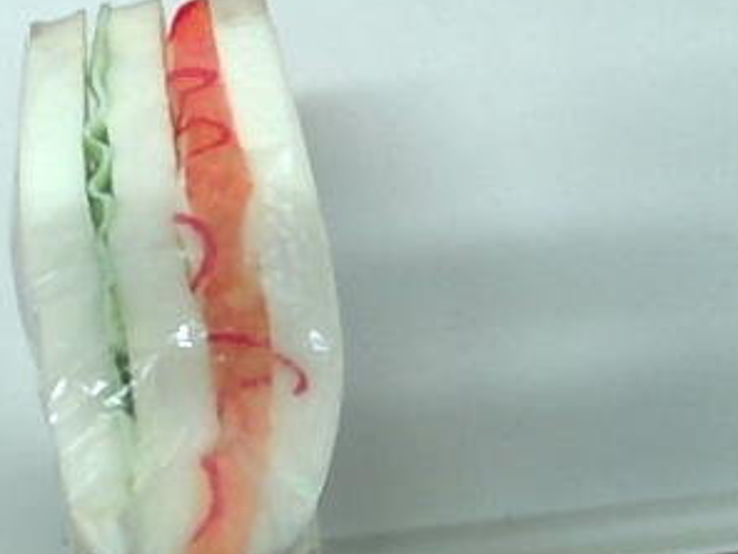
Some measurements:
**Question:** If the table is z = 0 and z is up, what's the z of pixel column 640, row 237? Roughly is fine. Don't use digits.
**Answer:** Zero centimetres

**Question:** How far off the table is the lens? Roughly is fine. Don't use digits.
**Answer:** Thirty-two centimetres

